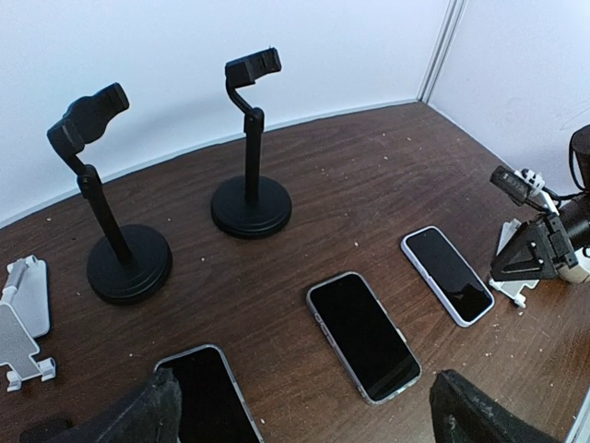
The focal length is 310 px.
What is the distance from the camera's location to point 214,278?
35.1 centimetres

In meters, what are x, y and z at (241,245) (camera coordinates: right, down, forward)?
(-0.077, 0.019, 0.387)

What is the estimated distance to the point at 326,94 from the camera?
62.4 centimetres

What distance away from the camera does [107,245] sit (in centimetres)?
33.7

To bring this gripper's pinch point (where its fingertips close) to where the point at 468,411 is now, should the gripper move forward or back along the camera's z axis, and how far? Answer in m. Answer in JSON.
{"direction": "back", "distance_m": 0.026}

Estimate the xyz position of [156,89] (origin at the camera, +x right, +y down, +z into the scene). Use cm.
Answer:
(-22.9, -21.9, 41.2)

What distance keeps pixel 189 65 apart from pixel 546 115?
76.2 cm

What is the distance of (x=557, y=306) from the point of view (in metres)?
0.38

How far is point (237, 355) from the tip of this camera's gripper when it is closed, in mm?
228

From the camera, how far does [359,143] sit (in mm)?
576

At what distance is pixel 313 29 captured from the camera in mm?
491

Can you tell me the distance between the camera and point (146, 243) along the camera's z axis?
348mm

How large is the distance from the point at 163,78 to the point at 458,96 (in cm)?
73.4

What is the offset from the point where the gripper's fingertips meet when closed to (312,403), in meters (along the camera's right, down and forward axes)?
(0.008, 0.117, 0.181)

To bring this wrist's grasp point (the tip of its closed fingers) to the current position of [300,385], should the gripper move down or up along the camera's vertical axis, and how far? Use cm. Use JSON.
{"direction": "down", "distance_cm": 10.2}

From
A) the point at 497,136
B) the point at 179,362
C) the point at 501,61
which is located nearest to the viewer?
the point at 179,362

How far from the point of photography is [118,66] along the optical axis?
1.147 feet

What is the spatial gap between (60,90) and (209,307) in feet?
1.21

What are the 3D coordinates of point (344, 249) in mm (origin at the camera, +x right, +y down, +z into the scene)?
(54, 25, 404)

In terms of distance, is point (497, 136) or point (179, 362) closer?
point (179, 362)

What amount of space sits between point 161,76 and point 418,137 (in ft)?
1.72

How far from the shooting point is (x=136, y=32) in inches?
13.05

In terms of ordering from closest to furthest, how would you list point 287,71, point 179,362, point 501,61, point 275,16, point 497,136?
point 179,362 < point 275,16 < point 287,71 < point 501,61 < point 497,136

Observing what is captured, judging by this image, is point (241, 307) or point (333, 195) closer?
point (241, 307)

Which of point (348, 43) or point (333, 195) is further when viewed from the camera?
point (348, 43)

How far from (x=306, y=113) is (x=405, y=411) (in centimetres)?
57.2

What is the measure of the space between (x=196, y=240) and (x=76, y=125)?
0.761ft
